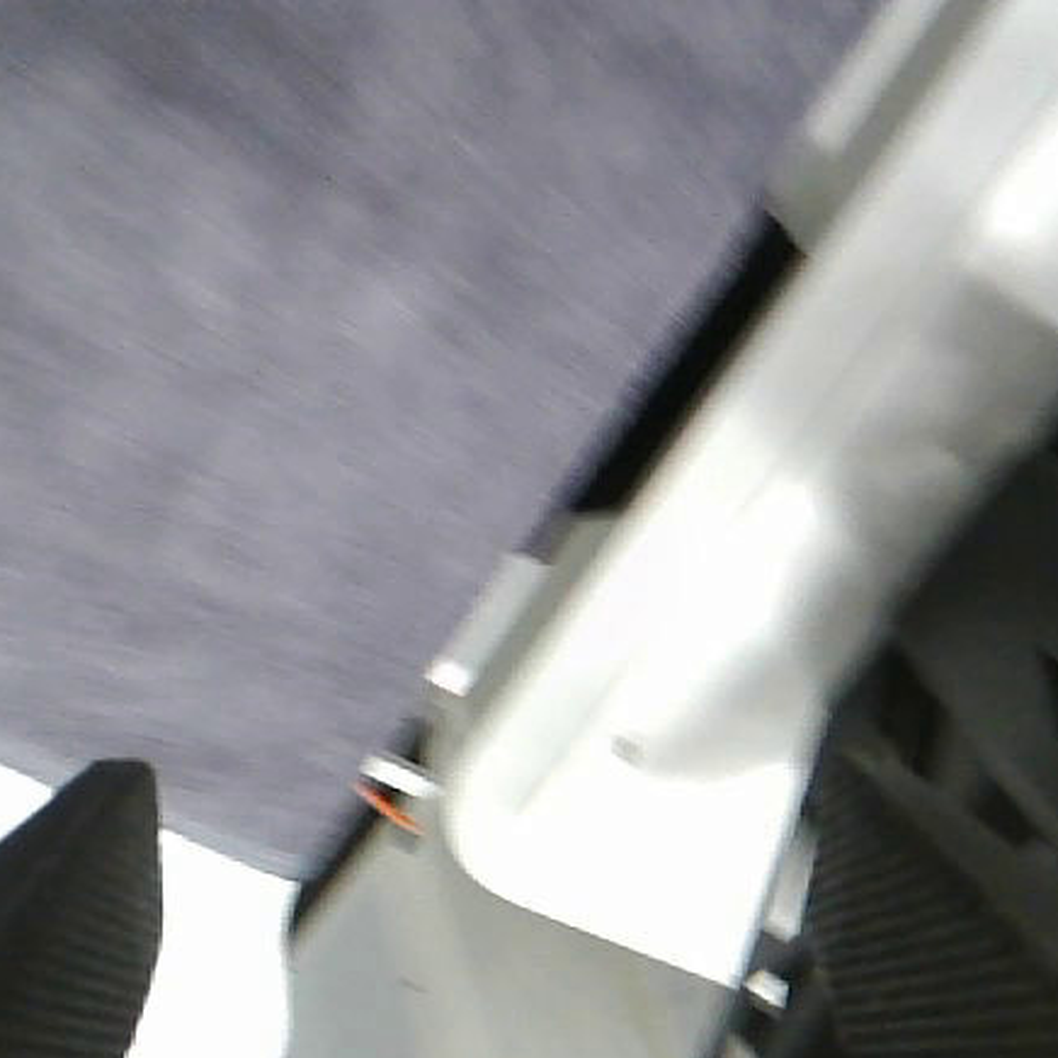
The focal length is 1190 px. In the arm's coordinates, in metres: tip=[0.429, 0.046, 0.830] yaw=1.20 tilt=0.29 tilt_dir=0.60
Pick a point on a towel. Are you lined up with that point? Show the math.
Towel: at (200, 367)
Spot straight below the gripper: (345, 435)
Gap right in the picture ≈ -0.023 m
Gap up in the picture ≈ 0.015 m
Picture right, in the arm's axes = (cos(yaw), sin(yaw)) = (cos(1.20), sin(1.20)) = (0.362, 0.932)
Picture up, in the arm's axes = (-sin(yaw), cos(yaw)) = (-0.932, 0.362)
Move = gap right × picture right + gap up × picture up = -0.023 × (0.362, 0.932) + 0.015 × (-0.932, 0.362) = (-0.022, -0.016) m
Goal = tip + move = (0.429, 0.046) + (-0.022, -0.016) = (0.407, 0.030) m
Length of the move = √((-0.022)² + (-0.016)²) = 0.027 m
Lined up (within 0.02 m)? 0.027 ≥ 0.02, so no
